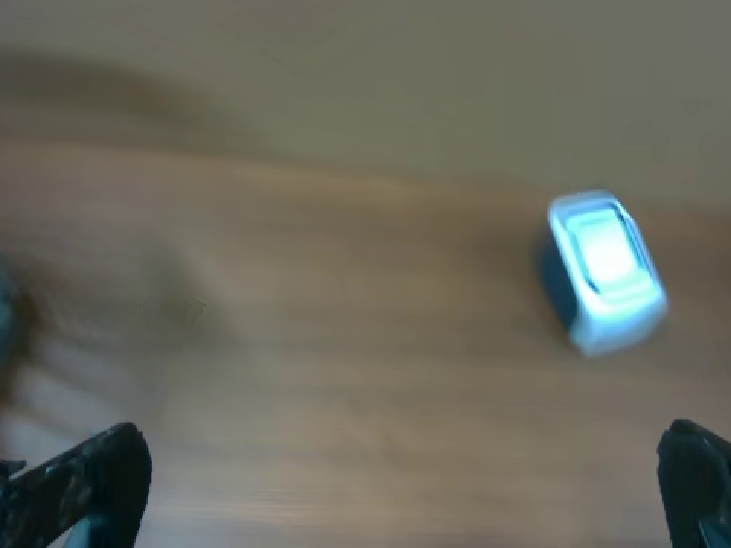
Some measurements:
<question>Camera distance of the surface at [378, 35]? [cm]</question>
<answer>About 45.6 cm</answer>
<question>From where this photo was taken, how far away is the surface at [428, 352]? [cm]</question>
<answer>About 45.9 cm</answer>
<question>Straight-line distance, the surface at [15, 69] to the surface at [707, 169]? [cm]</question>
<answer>About 76.0 cm</answer>
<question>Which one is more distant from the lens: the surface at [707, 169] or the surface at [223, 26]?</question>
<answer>The surface at [707, 169]</answer>
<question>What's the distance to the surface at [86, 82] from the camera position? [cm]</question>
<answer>About 52.7 cm</answer>
